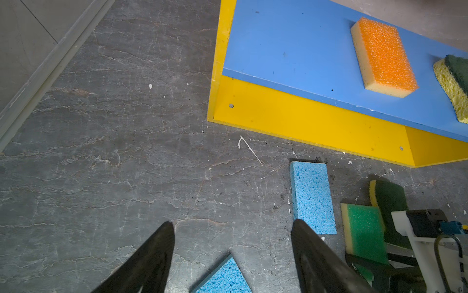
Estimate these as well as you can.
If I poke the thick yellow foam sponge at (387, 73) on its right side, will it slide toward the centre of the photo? Yes.
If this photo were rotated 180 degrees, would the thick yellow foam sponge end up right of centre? No.
